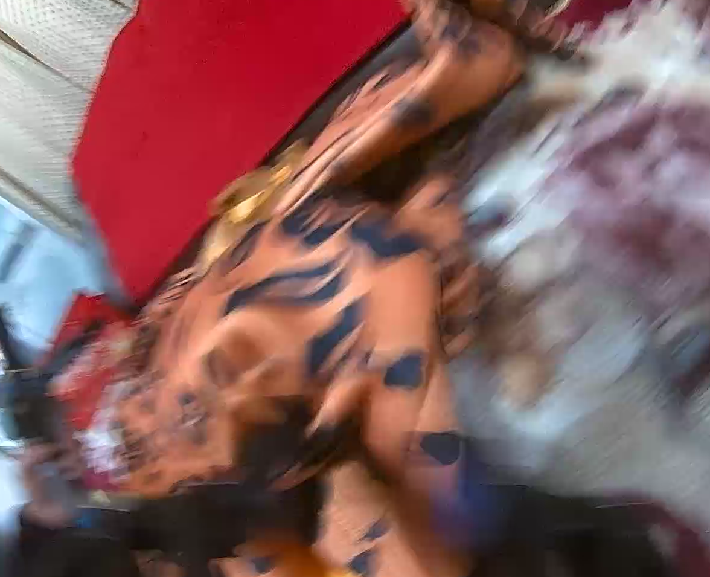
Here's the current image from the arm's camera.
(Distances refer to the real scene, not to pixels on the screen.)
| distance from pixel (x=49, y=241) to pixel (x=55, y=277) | 157 mm |
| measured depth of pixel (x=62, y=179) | 1042 mm |
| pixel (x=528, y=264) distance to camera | 136 mm |
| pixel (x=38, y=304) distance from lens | 1144 mm |
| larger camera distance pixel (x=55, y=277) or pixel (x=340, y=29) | pixel (x=55, y=277) |
